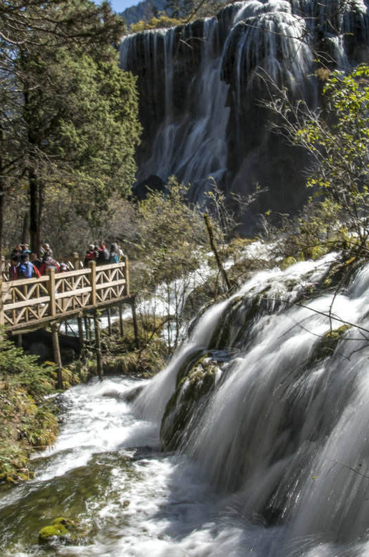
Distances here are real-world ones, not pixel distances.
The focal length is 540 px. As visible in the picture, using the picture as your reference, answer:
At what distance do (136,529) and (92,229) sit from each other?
1840 cm

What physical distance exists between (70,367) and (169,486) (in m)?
8.63

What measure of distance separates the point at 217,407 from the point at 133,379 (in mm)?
7607

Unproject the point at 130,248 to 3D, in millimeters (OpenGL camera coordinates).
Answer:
(-2400, 1350, -23905)

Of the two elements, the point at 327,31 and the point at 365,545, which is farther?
the point at 327,31

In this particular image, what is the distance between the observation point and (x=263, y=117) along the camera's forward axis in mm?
30077

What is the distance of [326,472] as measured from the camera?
5408mm

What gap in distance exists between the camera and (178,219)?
1681 cm

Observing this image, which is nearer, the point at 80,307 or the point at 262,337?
the point at 262,337

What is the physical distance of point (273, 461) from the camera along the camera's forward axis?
6.44 meters

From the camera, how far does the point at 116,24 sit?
310 inches

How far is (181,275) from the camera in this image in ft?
53.4

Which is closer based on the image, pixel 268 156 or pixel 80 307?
pixel 80 307

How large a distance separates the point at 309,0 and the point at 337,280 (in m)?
25.2

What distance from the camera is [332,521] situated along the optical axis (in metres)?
5.01

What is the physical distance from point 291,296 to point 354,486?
4.66m

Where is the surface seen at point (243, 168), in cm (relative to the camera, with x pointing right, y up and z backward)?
(348, 651, -3147)

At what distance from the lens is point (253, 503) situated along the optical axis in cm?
627

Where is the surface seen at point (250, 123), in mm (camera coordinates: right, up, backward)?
(3848, 8993, -30593)

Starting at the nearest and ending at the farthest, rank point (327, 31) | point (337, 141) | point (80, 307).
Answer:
point (337, 141), point (80, 307), point (327, 31)

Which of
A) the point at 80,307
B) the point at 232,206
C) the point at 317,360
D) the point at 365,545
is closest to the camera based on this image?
the point at 365,545

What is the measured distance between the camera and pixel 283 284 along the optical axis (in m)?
9.85

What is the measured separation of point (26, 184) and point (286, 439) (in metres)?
16.8
